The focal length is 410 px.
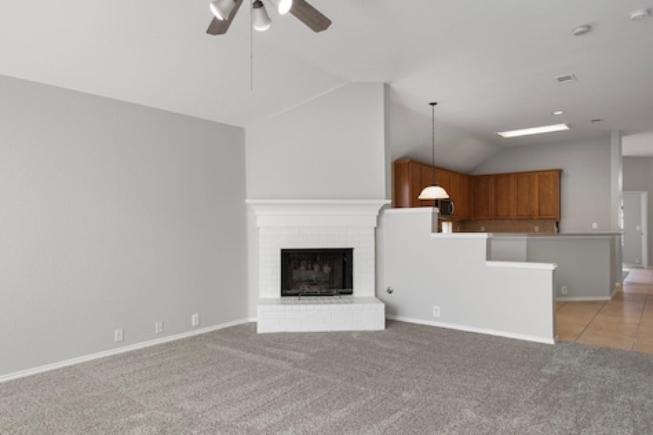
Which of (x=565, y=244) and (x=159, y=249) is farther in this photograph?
(x=565, y=244)

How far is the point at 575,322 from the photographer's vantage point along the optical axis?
5101 millimetres

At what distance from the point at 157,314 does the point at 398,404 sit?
2.72 m

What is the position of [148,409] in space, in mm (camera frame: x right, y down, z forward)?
(-1192, 1284, 2710)

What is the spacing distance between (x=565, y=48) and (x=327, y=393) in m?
4.00

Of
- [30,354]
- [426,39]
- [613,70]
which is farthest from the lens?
[613,70]

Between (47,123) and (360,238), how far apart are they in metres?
3.45

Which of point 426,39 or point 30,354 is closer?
point 30,354

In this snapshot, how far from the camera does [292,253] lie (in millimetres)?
5239

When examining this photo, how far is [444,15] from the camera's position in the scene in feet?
11.8

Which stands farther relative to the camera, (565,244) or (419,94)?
(565,244)

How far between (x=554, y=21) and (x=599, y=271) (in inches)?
177

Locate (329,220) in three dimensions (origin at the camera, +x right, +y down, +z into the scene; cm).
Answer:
(4, 5, 515)

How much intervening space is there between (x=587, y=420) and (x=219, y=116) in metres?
4.39

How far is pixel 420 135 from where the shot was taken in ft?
23.2

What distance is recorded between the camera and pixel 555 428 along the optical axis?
2.43 m

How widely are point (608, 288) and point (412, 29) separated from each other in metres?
5.36

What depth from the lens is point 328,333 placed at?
4.58 meters

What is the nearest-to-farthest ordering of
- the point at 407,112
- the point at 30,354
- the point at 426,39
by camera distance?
the point at 30,354 → the point at 426,39 → the point at 407,112

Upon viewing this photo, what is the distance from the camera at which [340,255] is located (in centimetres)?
530

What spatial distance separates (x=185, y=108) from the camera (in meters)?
4.50

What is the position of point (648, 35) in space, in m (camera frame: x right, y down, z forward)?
(2.96, -1.68, 3.95)

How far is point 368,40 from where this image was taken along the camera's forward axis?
4034 mm
